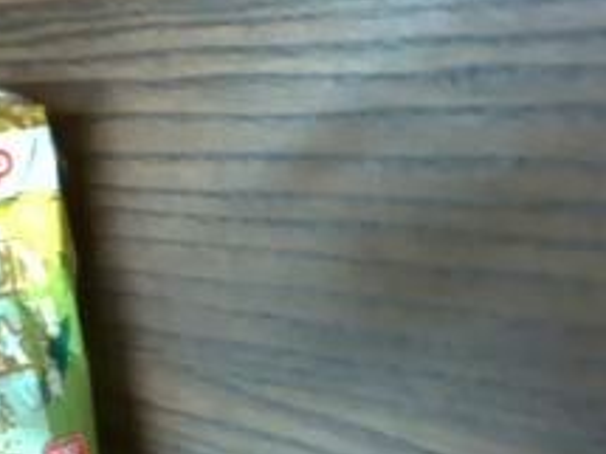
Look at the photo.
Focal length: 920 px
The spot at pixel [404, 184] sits 22.7 cm from the camera.
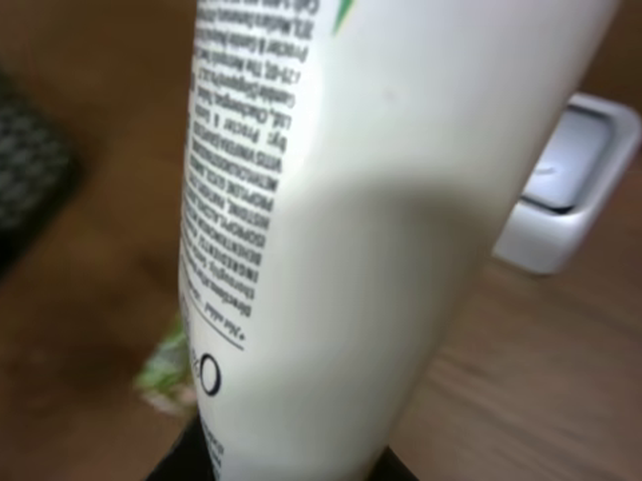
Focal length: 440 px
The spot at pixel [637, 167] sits 41.7 cm from the camera.
